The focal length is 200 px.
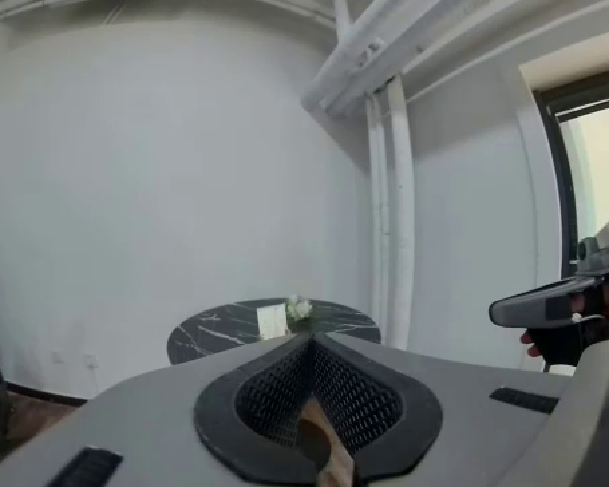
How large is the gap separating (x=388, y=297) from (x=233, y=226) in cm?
92.2

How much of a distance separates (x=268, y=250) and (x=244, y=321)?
0.461 m

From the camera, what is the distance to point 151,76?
82.4 cm

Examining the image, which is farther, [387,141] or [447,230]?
[387,141]

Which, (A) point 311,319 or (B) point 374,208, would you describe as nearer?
(A) point 311,319

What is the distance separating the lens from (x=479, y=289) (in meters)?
0.751

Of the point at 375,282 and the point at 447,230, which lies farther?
the point at 375,282

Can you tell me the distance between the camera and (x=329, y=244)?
4.294 feet

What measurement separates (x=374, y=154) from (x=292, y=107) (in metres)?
0.635

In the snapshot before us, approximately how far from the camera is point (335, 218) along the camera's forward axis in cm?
132.8

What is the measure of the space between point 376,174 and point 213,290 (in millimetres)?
1104

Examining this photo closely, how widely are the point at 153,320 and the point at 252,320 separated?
588 millimetres

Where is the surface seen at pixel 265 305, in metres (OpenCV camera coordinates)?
(-0.198, 0.321, 1.007)

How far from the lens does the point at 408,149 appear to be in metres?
0.894

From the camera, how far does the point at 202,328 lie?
693mm

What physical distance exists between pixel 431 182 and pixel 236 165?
43.04 inches

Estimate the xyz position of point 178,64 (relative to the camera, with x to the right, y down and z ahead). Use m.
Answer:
(-0.788, -1.110, 0.879)

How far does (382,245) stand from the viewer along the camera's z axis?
1.048 meters

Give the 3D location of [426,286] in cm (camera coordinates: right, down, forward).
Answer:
(67.3, 24.5, 101.4)

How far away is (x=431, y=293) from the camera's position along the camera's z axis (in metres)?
0.983

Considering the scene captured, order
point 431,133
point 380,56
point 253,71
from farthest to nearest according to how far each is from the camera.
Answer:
point 253,71 → point 431,133 → point 380,56

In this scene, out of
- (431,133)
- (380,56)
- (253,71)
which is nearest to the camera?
(380,56)

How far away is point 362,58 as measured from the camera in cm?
94.7
